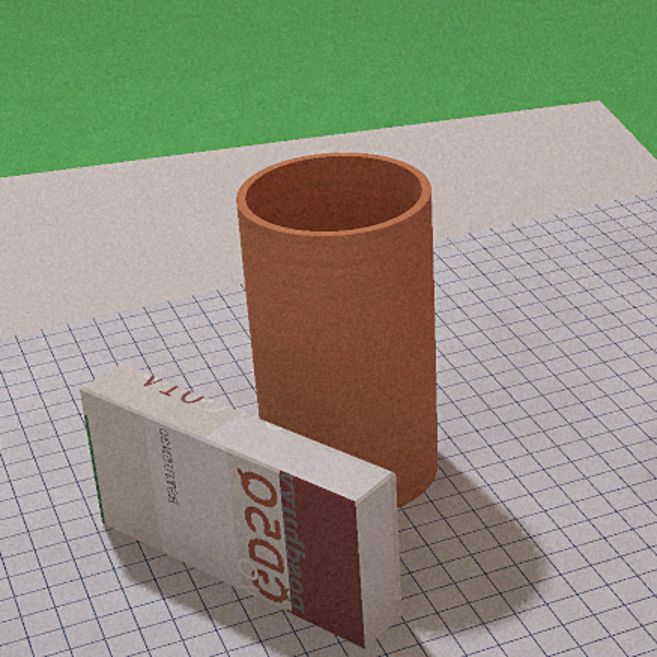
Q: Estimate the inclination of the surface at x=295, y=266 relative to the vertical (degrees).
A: 0
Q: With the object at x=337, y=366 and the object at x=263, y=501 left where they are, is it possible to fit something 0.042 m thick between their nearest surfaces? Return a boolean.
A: false
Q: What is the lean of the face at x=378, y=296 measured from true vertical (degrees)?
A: 0
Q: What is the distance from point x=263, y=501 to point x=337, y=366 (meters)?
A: 0.053
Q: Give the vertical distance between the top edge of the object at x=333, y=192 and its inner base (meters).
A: 0.101
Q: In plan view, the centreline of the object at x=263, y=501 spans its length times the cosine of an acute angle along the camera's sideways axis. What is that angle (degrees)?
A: 39
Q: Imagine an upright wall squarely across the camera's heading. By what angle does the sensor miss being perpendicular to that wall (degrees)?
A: 60
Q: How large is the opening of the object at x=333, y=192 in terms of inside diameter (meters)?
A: 0.057
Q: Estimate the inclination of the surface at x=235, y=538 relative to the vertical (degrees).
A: 0
